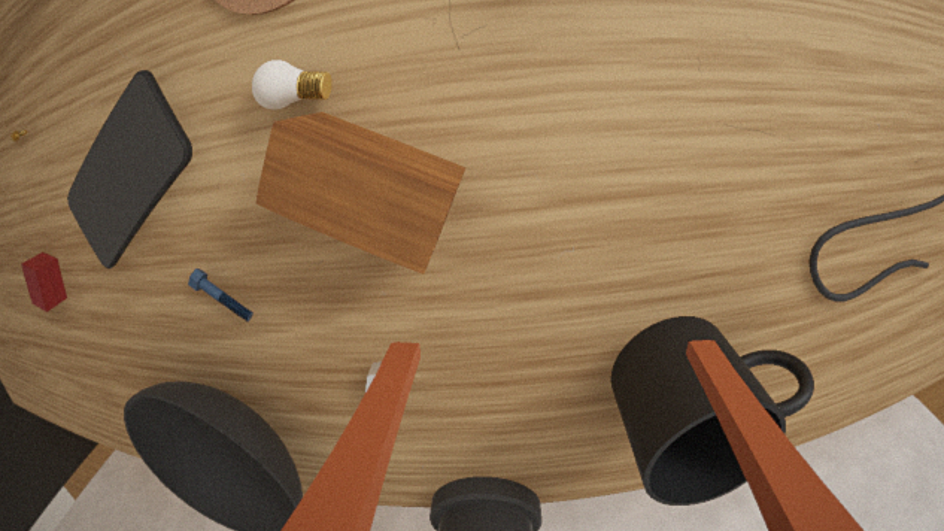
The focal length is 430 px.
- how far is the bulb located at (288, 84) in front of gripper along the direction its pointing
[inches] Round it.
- 4 inches.
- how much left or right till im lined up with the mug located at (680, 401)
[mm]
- Right by 68 millimeters.
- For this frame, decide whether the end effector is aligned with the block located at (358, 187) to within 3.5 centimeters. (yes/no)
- No.
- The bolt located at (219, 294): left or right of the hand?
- Left.
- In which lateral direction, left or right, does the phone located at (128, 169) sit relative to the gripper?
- Left.
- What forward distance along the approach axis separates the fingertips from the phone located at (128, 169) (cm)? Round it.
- 11 centimeters.
